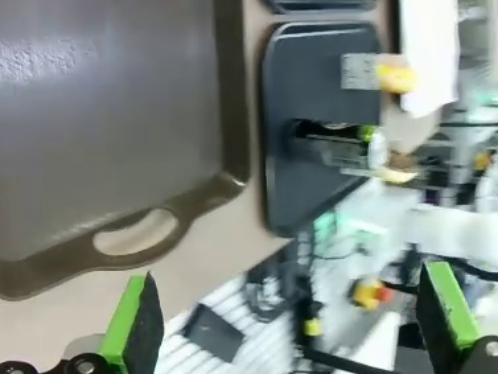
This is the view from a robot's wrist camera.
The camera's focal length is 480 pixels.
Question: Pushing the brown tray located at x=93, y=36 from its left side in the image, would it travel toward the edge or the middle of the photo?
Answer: the middle

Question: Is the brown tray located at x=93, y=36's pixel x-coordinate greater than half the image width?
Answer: no

